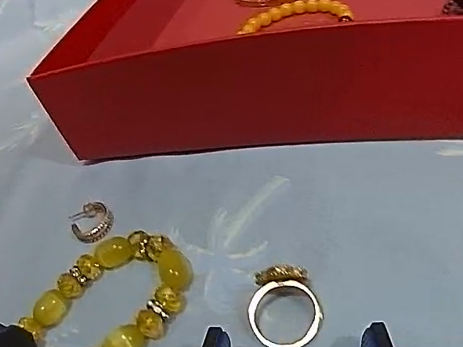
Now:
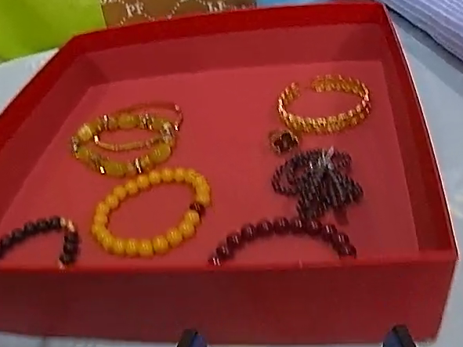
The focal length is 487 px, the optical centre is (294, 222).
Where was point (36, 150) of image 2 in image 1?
[170, 7]
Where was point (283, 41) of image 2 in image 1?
out of view
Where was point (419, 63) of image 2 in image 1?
out of view
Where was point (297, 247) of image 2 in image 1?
out of view
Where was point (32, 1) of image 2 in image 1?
out of view
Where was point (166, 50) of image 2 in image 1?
out of view
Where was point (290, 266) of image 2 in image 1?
out of view
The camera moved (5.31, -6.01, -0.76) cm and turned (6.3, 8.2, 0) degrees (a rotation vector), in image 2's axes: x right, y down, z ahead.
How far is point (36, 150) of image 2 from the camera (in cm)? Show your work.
Match in image 1: (170, 7)
Lens distortion: too large to triangulate
Depth ≈ 29.4 cm
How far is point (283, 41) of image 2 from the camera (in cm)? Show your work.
Match in image 1: out of view, so can't triangulate
Depth ≈ 33.6 cm
